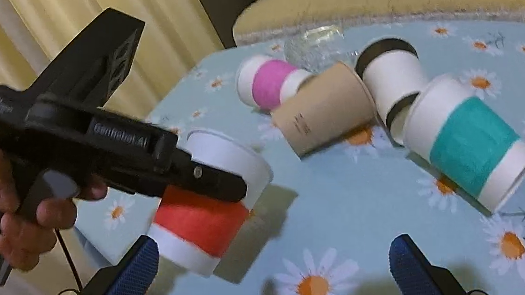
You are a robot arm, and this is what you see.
**Is the claim 'the teal-banded cup seen at [452, 129] is not on the right side of the photo' correct?**
no

**A vertical line sweeps across the photo from right to left. Which does it reach last, the teal-banded cup seen at [452, 129] or the brown cup seen at [333, 103]?**
the brown cup

